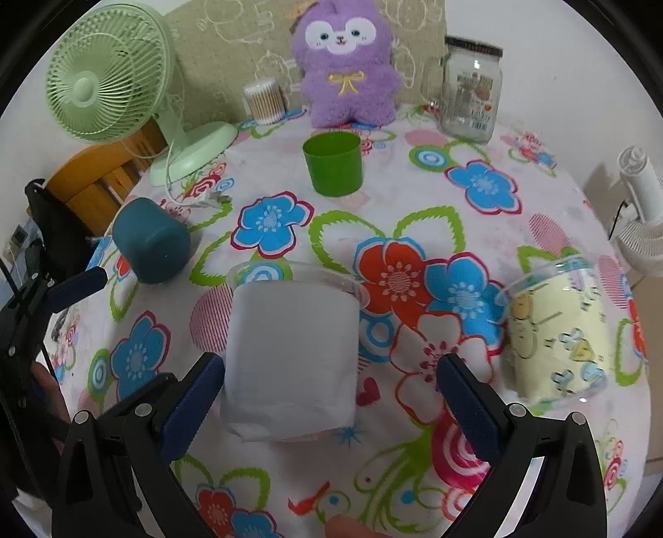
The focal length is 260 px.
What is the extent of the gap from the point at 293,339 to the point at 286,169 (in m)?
0.229

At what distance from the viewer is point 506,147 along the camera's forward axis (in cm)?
25.4

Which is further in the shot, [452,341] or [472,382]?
[452,341]

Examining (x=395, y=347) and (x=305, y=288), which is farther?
(x=395, y=347)

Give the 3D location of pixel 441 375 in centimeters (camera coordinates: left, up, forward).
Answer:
(-5.1, -4.2, 10.3)

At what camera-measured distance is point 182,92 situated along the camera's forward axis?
267 mm

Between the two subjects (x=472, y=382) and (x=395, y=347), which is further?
(x=395, y=347)

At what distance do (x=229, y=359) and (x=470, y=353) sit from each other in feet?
0.452

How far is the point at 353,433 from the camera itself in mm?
128

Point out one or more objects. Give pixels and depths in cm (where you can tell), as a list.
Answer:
- green cup (332,163): 19.7 cm
- yellow cartoon cup (559,335)
- white-sleeved clear cup (289,356)

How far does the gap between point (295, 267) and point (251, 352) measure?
102 millimetres

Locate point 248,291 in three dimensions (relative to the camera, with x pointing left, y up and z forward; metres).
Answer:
(0.036, -0.004, 0.110)

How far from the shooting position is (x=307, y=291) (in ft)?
0.357

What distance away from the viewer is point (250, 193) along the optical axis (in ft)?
0.832

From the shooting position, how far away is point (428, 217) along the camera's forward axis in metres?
0.200

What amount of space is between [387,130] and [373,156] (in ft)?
0.244

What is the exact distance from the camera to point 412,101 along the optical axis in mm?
338

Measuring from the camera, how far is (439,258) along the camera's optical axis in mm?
178
